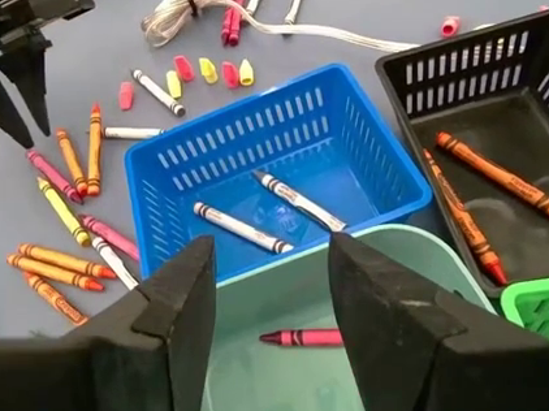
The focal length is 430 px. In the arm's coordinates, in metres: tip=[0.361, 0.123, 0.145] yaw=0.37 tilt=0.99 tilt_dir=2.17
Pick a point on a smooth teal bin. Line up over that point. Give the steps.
Smooth teal bin: at (271, 381)
Spot straight below the gripper: (340, 364)
Error right in the image ≈ -0.037 m
Error up in the image ≈ -0.008 m
Image right, in the arm's axes = (cos(yaw), sin(yaw)) = (cos(0.37), sin(0.37)) = (0.932, 0.362)
Image up, in the arm's axes = (-sin(yaw), cos(yaw)) = (-0.362, 0.932)
Move = error right · image right + error up · image up = -0.037 · (0.932, 0.362) + (-0.008) · (-0.362, 0.932) = (-0.032, -0.021) m
New position = tip + move = (0.361, 0.123) + (-0.032, -0.021) = (0.329, 0.102) m
Distance to move = √((-0.032)² + (-0.021)²) = 0.038 m
Lined up before moving (within 0.02 m)? 0.038 ≥ 0.02, so no
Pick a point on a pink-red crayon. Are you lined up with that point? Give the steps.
Pink-red crayon: at (308, 338)
Spot straight below the gripper: (340, 364)
Error right in the image ≈ -0.015 m
Error up in the image ≈ 0.012 m
Image right, in the arm's axes = (cos(yaw), sin(yaw)) = (cos(0.37), sin(0.37)) = (0.932, 0.362)
Image up, in the arm's axes = (-sin(yaw), cos(yaw)) = (-0.362, 0.932)
Move = error right · image right + error up · image up = -0.015 · (0.932, 0.362) + 0.012 · (-0.362, 0.932) = (-0.018, 0.006) m
New position = tip + move = (0.361, 0.123) + (-0.018, 0.006) = (0.343, 0.129) m
Distance to move = √((-0.018)² + 0.006²) = 0.019 m
Lined up (within 0.02 m)? 0.019 < 0.02, so yes
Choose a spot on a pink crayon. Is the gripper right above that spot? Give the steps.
Pink crayon: at (37, 159)
Spot straight below the gripper: (340, 364)
Error right in the image ≈ -0.236 m
Error up in the image ≈ 0.177 m
Image right, in the arm's axes = (cos(yaw), sin(yaw)) = (cos(0.37), sin(0.37)) = (0.932, 0.362)
Image up, in the arm's axes = (-sin(yaw), cos(yaw)) = (-0.362, 0.932)
Move = error right · image right + error up · image up = -0.236 · (0.932, 0.362) + 0.177 · (-0.362, 0.932) = (-0.284, 0.080) m
New position = tip + move = (0.361, 0.123) + (-0.284, 0.080) = (0.077, 0.203) m
Distance to move = √((-0.284)² + 0.080²) = 0.295 m
Lined up (within 0.02 m)? 0.295 ≥ 0.02, so no
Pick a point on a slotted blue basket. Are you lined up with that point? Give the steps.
Slotted blue basket: at (303, 132)
Spot straight below the gripper: (340, 364)
Error right in the image ≈ -0.004 m
Error up in the image ≈ 0.148 m
Image right, in the arm's axes = (cos(yaw), sin(yaw)) = (cos(0.37), sin(0.37)) = (0.932, 0.362)
Image up, in the arm's axes = (-sin(yaw), cos(yaw)) = (-0.362, 0.932)
Move = error right · image right + error up · image up = -0.004 · (0.932, 0.362) + 0.148 · (-0.362, 0.932) = (-0.057, 0.136) m
New position = tip + move = (0.361, 0.123) + (-0.057, 0.136) = (0.304, 0.259) m
Distance to move = √((-0.057)² + 0.136²) = 0.147 m
Lined up (within 0.02 m)? 0.147 ≥ 0.02, so no
